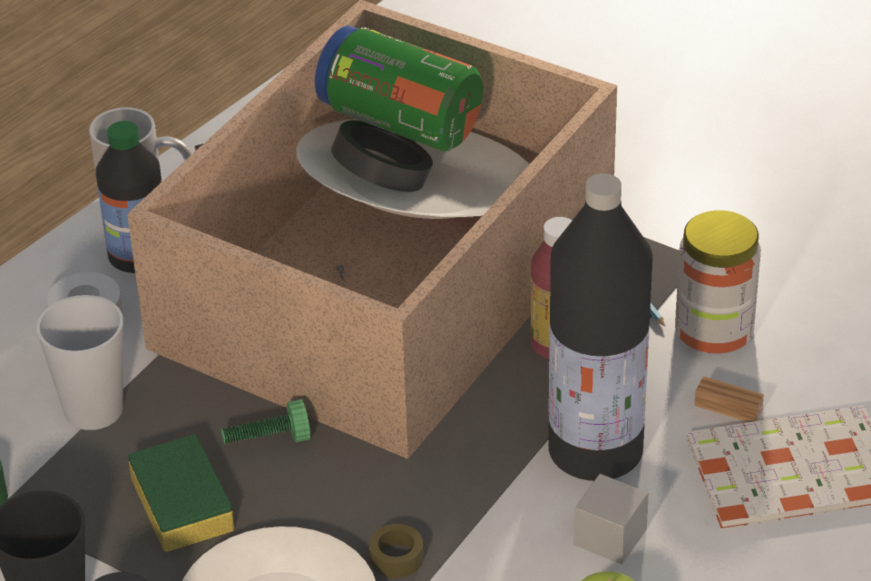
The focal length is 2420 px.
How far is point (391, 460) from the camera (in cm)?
223.3
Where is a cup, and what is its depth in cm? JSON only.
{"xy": [85, 359], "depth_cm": 219.9}
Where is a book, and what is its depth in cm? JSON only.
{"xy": [786, 466], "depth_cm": 220.6}
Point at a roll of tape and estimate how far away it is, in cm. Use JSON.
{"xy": [396, 563], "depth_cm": 211.2}
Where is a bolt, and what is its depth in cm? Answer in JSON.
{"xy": [273, 426], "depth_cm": 223.9}
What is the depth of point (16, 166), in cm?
387.4
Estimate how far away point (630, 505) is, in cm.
212.0
